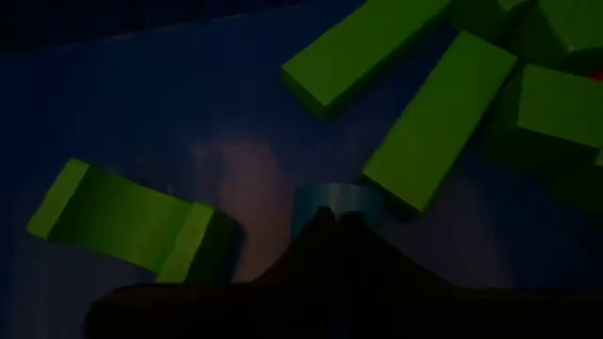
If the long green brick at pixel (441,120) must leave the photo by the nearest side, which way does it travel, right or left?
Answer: right
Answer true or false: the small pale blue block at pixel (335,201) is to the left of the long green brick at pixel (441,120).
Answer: true
